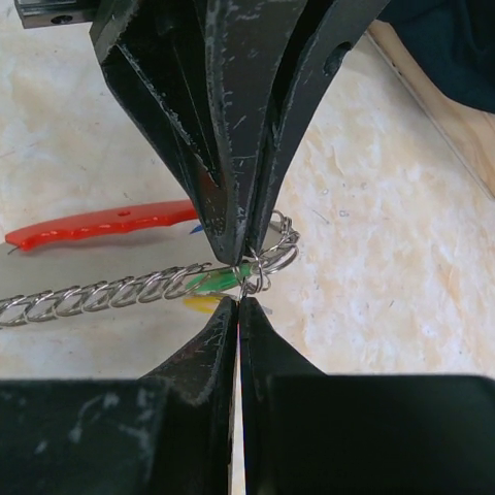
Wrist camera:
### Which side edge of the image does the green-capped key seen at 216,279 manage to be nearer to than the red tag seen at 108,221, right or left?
Right

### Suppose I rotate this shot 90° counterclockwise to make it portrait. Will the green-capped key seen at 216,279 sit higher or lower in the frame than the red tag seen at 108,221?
Higher

